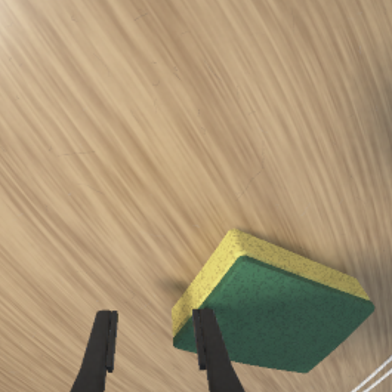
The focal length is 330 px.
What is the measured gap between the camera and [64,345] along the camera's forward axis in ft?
0.582

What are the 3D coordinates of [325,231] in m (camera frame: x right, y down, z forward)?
(0.064, 0.018, 0.155)

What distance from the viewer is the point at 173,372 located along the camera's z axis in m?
0.198

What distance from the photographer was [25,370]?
190 mm

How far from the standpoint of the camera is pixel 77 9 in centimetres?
9.8

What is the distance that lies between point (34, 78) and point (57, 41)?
0.017 metres

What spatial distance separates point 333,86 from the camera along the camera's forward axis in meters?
0.122

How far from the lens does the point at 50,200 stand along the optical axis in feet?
0.432

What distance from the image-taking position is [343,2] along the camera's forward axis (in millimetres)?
107

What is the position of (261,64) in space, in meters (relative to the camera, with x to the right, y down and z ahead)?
(0.025, -0.049, 0.116)

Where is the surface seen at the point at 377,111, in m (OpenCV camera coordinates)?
(0.082, -0.036, 0.130)

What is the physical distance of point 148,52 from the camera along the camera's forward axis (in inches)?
4.30

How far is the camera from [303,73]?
4.68 inches

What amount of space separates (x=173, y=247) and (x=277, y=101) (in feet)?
0.256
